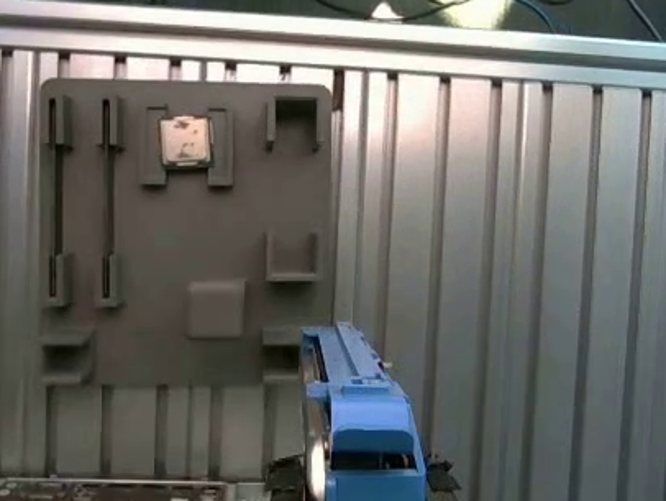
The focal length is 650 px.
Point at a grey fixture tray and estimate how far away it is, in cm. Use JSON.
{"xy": [186, 202], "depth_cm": 46.3}
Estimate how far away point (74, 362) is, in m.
0.44
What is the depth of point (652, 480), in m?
0.51
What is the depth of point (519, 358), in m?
0.49
